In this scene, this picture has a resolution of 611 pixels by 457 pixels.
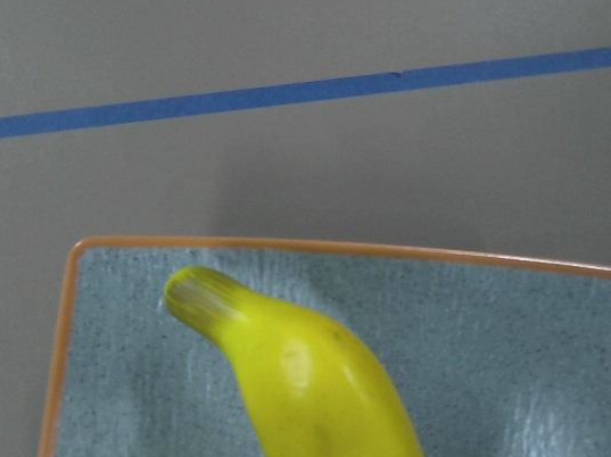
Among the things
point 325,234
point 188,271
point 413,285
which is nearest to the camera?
point 188,271

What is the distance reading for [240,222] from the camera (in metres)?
0.24

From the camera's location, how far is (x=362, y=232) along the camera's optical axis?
0.24m

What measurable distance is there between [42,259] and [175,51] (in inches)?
4.54

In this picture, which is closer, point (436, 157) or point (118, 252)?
point (118, 252)

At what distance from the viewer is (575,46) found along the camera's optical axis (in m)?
0.26

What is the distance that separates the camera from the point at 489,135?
250 mm

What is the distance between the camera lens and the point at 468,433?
185 millimetres

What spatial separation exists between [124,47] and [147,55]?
1.2 cm

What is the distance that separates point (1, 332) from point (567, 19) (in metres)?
0.30

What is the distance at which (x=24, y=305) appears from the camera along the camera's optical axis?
24.0cm

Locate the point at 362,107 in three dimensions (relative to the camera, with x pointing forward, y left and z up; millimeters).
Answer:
(252, -27, 58)

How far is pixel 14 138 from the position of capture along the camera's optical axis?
25.1 cm

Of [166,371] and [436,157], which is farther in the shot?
[436,157]

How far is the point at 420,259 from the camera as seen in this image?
0.18m

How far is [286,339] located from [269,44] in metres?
0.17

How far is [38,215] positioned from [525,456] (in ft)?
0.74

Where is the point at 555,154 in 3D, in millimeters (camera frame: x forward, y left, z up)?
(248, -119, 36)

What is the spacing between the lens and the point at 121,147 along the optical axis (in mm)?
250

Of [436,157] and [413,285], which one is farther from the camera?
[436,157]

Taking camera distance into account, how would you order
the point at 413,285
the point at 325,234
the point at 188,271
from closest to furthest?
the point at 188,271 < the point at 413,285 < the point at 325,234

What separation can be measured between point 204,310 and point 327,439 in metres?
0.05

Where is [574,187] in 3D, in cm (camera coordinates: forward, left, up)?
(24.6, -12.7, 2.0)
